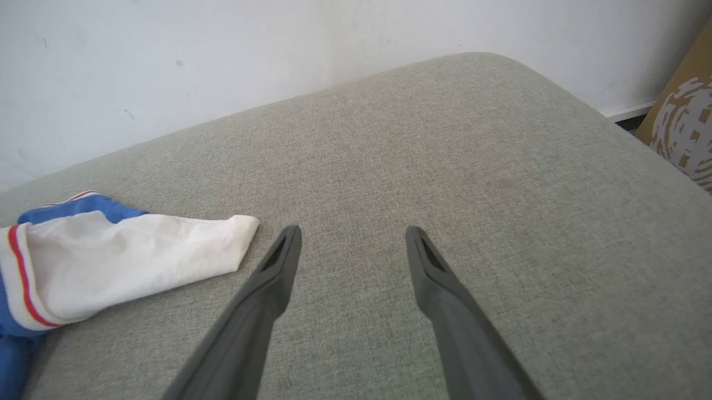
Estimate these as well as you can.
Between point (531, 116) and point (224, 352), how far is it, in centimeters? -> 27.5 cm.
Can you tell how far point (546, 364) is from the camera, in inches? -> 4.7 in.
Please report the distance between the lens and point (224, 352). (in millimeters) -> 60 mm.
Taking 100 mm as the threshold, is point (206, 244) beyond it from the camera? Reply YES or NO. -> YES.
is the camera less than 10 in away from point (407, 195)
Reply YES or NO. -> YES.
